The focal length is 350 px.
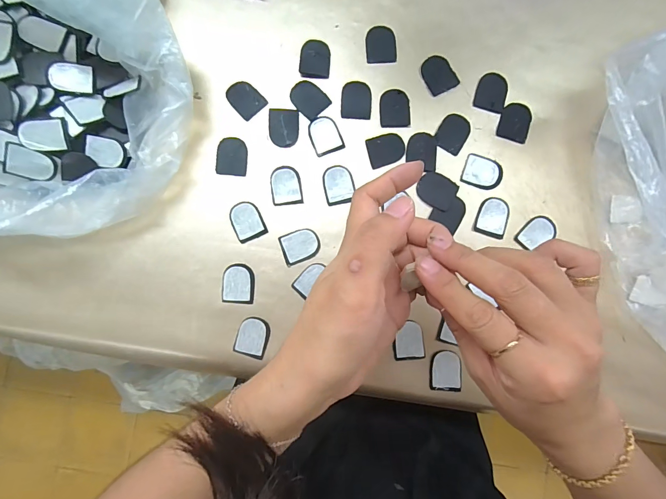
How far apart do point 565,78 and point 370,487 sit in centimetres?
43.2

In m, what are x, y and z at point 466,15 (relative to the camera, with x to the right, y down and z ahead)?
(0.123, -0.215, 0.317)

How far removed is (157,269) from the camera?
0.310 m

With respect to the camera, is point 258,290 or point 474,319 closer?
point 474,319

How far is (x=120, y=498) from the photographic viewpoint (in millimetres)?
219

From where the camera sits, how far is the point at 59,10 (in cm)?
24.9

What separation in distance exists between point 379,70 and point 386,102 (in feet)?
0.098

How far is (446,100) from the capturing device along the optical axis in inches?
12.33

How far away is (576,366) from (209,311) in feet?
0.871

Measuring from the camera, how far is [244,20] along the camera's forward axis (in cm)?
31.9

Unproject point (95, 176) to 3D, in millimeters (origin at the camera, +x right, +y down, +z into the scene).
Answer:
(-187, -58, 271)

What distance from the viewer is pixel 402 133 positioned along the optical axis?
0.312 metres

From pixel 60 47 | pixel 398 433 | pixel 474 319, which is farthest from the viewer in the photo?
pixel 398 433

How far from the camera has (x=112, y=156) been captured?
0.298 meters

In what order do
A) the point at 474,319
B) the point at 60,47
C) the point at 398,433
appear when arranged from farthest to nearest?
the point at 398,433 → the point at 60,47 → the point at 474,319

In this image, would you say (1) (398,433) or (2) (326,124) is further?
(1) (398,433)

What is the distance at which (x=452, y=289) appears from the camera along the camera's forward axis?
184mm

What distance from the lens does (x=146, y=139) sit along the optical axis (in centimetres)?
28.4

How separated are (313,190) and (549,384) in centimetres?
22.4

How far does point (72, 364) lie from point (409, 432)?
74.2cm

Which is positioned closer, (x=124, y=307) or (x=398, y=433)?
(x=124, y=307)

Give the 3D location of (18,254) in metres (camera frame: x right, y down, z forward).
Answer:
(-0.283, 0.004, 0.311)

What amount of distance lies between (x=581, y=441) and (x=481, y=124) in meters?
0.250
